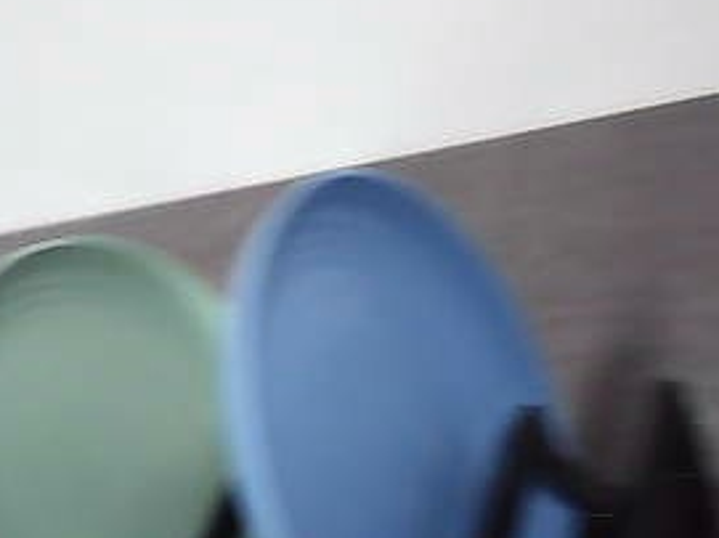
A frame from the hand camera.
Prompt: What's the z-distance of the spot at pixel x=370, y=152 from the camera? Give it in mm. Tell me briefly.
Response: 850 millimeters, roughly.

Prompt: Depth check: which is nearer the camera, the spot at pixel x=415, y=417 or the spot at pixel x=587, y=38? Tell me briefly.
Response: Going with the spot at pixel x=415, y=417.

Prompt: i need the depth for the spot at pixel x=439, y=351
Give it in mm. Tell me briefly.
Response: Estimated at 482 millimeters.

Prompt: State how much farther from the camera the spot at pixel x=500, y=128 is than the spot at pixel x=88, y=396. Give it in mm. Tell me briefly.
Response: 309 millimeters, approximately.

Prompt: Estimate how far from the lens the spot at pixel x=643, y=483 is. Give it in mm. Tell me briefly.
Response: The depth is 414 millimeters.

